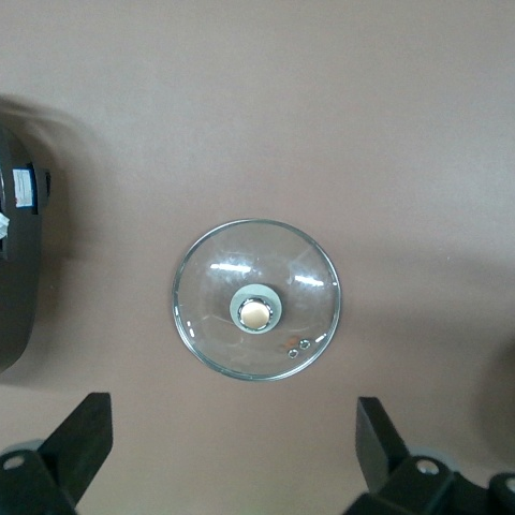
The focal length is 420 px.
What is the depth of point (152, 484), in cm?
65.8
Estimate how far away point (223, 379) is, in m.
0.623
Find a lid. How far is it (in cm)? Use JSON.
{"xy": [255, 294], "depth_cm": 56.0}
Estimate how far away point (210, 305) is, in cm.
59.8
